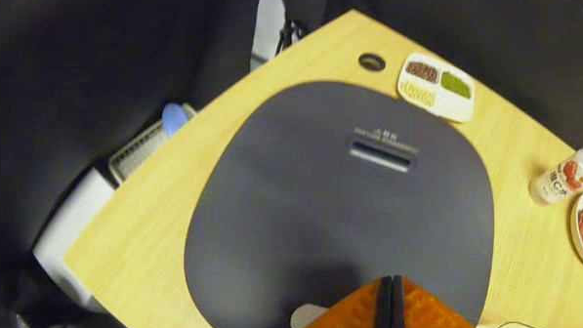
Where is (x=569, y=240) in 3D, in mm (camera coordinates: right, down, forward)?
(474, 167, 371)

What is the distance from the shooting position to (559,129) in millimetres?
496

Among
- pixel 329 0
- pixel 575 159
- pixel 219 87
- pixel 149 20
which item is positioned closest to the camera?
pixel 575 159

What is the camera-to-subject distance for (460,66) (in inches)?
24.24

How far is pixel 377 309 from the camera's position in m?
0.11

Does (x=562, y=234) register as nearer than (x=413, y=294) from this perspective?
No

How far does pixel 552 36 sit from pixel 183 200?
2.347 feet

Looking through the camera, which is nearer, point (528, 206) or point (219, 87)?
point (528, 206)

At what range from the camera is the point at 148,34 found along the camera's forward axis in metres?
0.72

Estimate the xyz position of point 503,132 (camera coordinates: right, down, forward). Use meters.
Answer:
(0.398, -0.070, 0.490)

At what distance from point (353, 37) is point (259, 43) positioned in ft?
2.28

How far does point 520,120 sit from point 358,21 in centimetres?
45.8

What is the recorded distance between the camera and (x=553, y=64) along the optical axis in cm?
43.2

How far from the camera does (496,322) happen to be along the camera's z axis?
31.5 centimetres

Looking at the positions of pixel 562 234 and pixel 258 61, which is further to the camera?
pixel 258 61

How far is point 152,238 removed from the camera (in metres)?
0.38

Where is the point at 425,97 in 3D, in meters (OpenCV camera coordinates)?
(0.233, -0.137, 0.505)

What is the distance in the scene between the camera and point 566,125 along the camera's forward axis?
18.68 inches

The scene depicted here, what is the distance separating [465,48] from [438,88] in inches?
6.88

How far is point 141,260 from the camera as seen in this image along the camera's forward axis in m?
0.36

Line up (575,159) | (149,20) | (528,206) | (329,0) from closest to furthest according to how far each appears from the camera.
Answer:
1. (575,159)
2. (528,206)
3. (149,20)
4. (329,0)

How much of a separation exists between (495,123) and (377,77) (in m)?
0.26

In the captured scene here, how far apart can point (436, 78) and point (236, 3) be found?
29.71 inches
